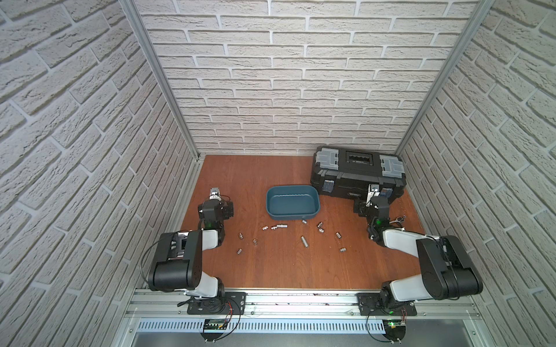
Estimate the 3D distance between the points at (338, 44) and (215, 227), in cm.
82.8
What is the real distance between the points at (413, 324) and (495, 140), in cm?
66.7
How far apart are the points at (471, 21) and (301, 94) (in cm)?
65.0
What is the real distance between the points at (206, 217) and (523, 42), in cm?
109.0
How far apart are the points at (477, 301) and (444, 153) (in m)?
0.561
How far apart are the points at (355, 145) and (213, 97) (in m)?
0.801
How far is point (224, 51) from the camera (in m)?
0.834
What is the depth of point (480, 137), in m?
0.722
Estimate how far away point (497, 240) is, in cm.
66.7
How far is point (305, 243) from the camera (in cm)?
88.9
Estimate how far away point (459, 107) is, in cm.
81.5
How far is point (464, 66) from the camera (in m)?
0.802
